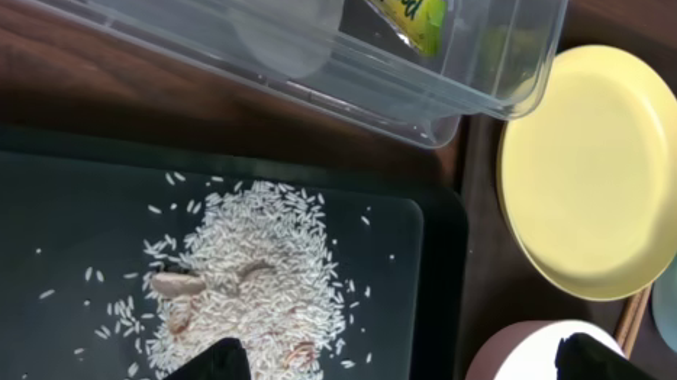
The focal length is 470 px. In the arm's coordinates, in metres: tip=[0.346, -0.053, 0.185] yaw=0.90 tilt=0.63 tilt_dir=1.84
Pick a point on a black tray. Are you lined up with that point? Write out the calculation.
Black tray: at (55, 192)
Spot straight below the gripper: (267, 264)
Gap right in the picture ≈ -0.103 m
Gap up in the picture ≈ 0.038 m
Picture right, in the arm's axes = (cos(yaw), sin(yaw)) = (cos(0.90), sin(0.90)) = (0.622, 0.783)
Picture up, in the arm's axes = (-sin(yaw), cos(yaw)) = (-0.783, 0.622)
Move = gap right * picture right + gap up * picture up = -0.103 * (0.622, 0.783) + 0.038 * (-0.783, 0.622) = (-0.094, -0.057) m
Target = tip + move = (0.346, -0.053) + (-0.094, -0.057) = (0.252, -0.110) m
Length of the move = sqrt((-0.094)^2 + (-0.057)^2) = 0.110 m
Lined up (within 0.02 m)? 0.110 >= 0.02, so no
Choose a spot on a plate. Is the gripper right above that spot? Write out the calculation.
Plate: at (596, 155)
Spot straight below the gripper: (267, 264)
Gap right in the picture ≈ 0.245 m
Gap up in the picture ≈ 0.074 m
Picture right, in the arm's axes = (cos(yaw), sin(yaw)) = (cos(0.90), sin(0.90)) = (0.622, 0.783)
Picture up, in the arm's axes = (-sin(yaw), cos(yaw)) = (-0.783, 0.622)
Move = gap right * picture right + gap up * picture up = 0.245 * (0.622, 0.783) + 0.074 * (-0.783, 0.622) = (0.094, 0.238) m
Target = tip + move = (0.346, -0.053) + (0.094, 0.238) = (0.440, 0.185) m
Length of the move = sqrt(0.094^2 + 0.238^2) = 0.256 m
Lined up (within 0.02 m)? 0.256 >= 0.02, so no
